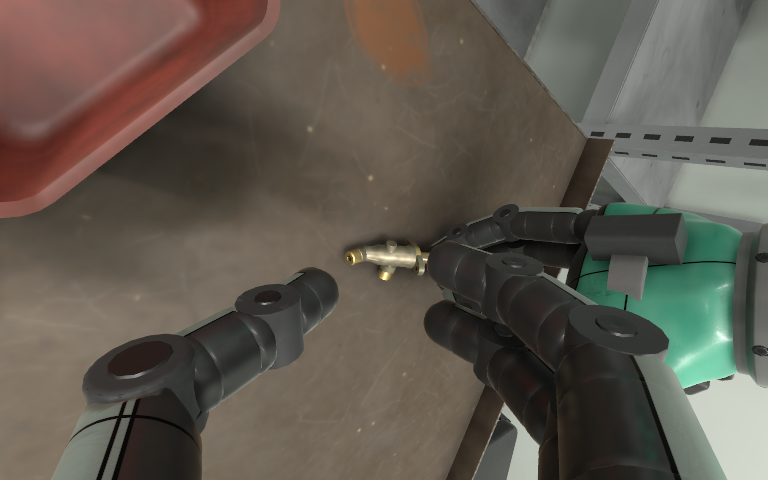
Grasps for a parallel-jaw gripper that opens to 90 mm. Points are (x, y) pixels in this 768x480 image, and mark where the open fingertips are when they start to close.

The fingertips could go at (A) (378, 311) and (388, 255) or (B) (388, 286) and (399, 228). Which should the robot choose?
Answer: B

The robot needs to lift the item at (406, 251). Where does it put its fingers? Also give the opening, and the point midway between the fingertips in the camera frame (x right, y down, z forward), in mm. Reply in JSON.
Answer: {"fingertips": [[365, 213], [412, 280]], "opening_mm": 68, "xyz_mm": [5, 6, 228]}

